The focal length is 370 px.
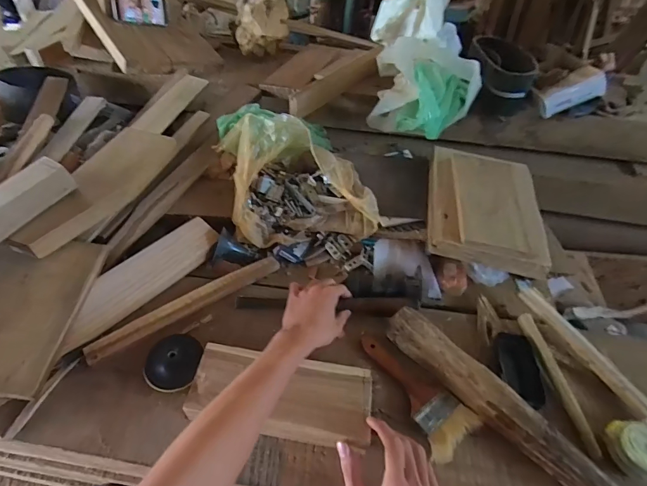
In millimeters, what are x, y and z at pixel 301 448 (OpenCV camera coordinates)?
(-30, 269, 483)

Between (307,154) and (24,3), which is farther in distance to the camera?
(24,3)

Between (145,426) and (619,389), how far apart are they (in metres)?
0.669

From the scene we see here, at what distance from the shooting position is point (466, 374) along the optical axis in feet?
1.719

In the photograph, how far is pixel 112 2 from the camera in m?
0.947

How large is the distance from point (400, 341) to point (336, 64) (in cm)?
81.4

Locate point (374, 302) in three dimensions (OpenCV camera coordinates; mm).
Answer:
(85, 103, 647)

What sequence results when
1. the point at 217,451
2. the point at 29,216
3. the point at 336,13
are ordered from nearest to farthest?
the point at 217,451 → the point at 29,216 → the point at 336,13

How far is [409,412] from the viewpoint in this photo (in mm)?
521

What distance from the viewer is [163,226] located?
0.678m

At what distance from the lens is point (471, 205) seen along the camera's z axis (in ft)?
2.256

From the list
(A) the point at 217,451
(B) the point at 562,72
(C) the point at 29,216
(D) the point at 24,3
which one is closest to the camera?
(A) the point at 217,451

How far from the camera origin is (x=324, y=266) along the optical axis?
2.305 feet

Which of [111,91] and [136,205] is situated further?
[111,91]

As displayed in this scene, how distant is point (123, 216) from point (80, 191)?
80 mm

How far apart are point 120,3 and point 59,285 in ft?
2.789

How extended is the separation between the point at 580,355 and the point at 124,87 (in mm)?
1266

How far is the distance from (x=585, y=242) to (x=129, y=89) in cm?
143.1

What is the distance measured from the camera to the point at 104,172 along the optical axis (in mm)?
636

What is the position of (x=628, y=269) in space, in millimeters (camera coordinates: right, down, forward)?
(800, 70, 1071)

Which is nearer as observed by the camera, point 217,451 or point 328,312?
point 217,451

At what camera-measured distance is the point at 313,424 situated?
18.31 inches

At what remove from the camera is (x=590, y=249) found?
1.164m
